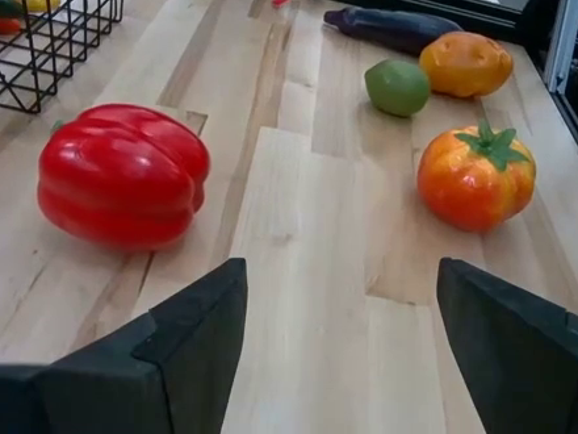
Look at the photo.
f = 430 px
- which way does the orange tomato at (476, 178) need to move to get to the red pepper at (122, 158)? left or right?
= left
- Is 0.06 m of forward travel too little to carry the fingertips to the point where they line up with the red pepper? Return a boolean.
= True
